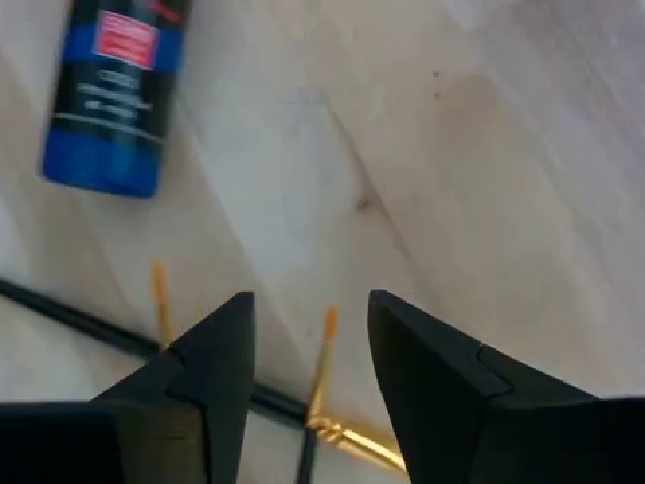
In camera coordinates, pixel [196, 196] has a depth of 13.9 cm.
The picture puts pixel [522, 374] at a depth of 6.7 cm.
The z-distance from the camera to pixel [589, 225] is 13.1 cm.
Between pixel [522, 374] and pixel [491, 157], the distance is 8.1 cm.
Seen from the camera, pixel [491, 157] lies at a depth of 13.2 cm.
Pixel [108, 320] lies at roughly 14.3 cm from the camera.
